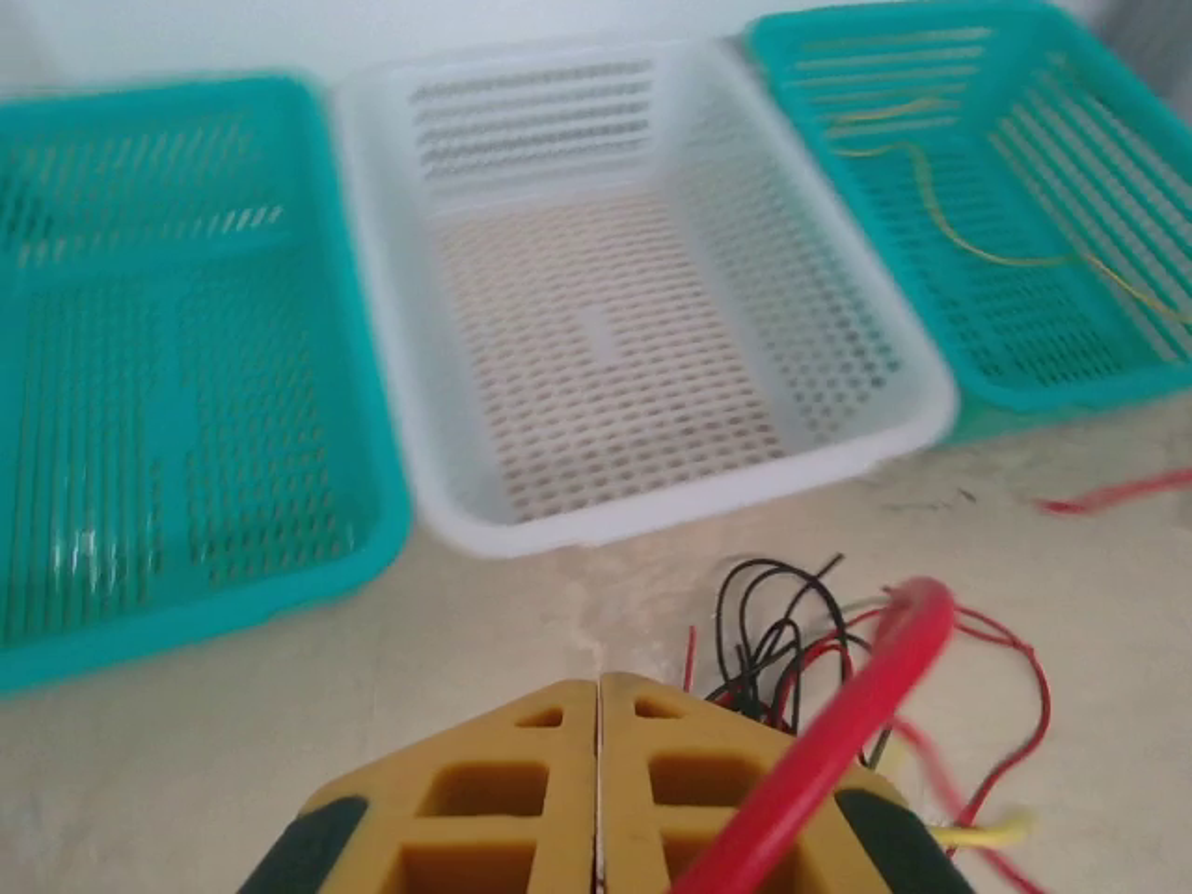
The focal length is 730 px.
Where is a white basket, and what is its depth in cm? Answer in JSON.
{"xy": [643, 330], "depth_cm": 48.8}
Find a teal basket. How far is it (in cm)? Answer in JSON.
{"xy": [200, 474], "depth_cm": 41.4}
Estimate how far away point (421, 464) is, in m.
0.31
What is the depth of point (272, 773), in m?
0.34
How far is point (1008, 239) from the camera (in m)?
0.56
